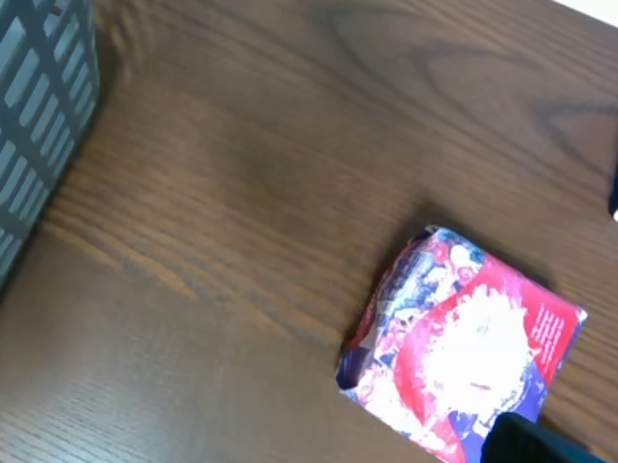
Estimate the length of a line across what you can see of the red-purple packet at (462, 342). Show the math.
Physical size ≈ 13.1 cm
Edges: (406, 436), (508, 267)
Size in the image = √((508 − 406)² + (436 − 267)²) = 197 px
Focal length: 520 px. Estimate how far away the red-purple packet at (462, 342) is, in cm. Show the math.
Depth = focal length × physical size / size in the image = 520 × 13.1 / 197 = 34.6 cm
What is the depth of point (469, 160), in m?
0.41
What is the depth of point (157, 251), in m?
0.38
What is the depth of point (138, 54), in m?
0.41
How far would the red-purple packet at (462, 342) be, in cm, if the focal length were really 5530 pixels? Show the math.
Depth = focal length × physical size / size in the image = 5530 × 13.1 / 197 = 367.7 cm
